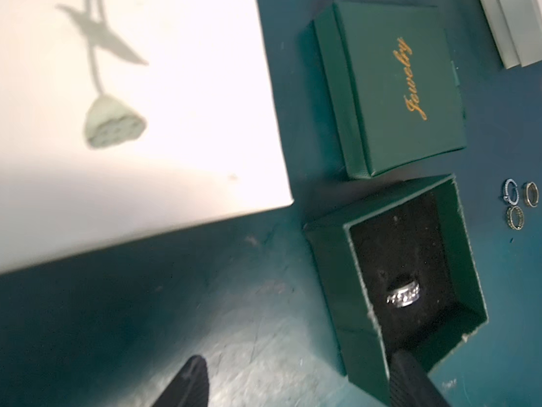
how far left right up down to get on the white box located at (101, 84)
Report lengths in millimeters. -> You'd go 63 millimetres to the left and 63 millimetres up.
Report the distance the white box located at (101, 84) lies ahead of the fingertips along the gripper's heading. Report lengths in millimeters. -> Still 40 millimetres.
